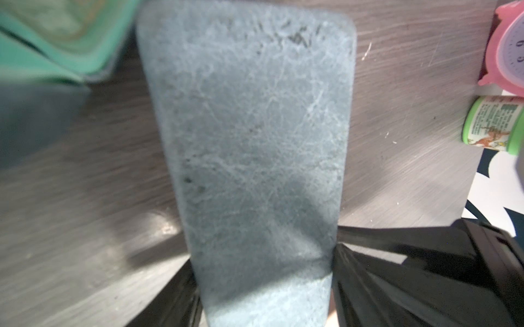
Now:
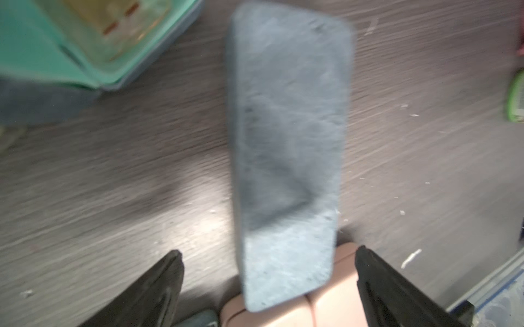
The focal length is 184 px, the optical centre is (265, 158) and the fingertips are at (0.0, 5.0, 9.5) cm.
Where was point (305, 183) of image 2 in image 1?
[288, 251]
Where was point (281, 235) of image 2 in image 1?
[260, 311]
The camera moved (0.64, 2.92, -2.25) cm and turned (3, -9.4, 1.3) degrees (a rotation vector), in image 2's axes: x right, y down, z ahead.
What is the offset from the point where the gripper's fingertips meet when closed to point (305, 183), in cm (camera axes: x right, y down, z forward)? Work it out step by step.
In image 1: (288, 251)
Lens distortion: small
With the camera's turn undone = (288, 251) rotated by (-3, 9.4, -1.3) degrees = (323, 266)
Parallax in y = 266 − 183 = 83 px
Pixels from centre = 266 − 158 = 108 px
Depth = (focal length × move down − pixels from centre × move ahead) / parallax = (184 × 2.92 − 108 × (-2.25)) / 83 = (537.28 − (-243)) / 83 = 780.28 / 83 = 9.4 cm
Right of the camera = (x − centre x) × depth / focal length = (305 − 265) × 9.4 / 184 = 2.0 cm
Down from the camera = (y − centre y) × depth / focal length = (183 − 158) × 9.4 / 184 = 1.3 cm
Offset = (right, down, depth) − fingertips = (2.0, 1.3, 9.4) − (0.0, 5.0, 9.5) = (2.0, -3.7, -0.1) cm
Between the fingers? no
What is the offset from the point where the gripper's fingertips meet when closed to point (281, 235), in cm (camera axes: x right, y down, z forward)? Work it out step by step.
In image 1: (260, 311)
Lens distortion: small
With the camera's turn undone = (260, 311) rotated by (-3, 9.4, -1.3) degrees = (295, 330)
Parallax in y = 330 − 235 = 95 px
Pixels from centre = 330 − 158 = 172 px
Depth = (focal length × move down − pixels from centre × move ahead) / parallax = (184 × 2.92 − 172 × (-2.25)) / 95 = (537.28 − (-387)) / 95 = 924.28 / 95 = 9.7 cm
Right of the camera ≈ 0.9 cm
Down from the camera ≈ 3.8 cm
Offset = (right, down, depth) − fingertips = (0.9, 3.8, 9.7) − (0.0, 5.0, 9.5) = (0.9, -1.2, 0.2) cm
Between the fingers? maybe
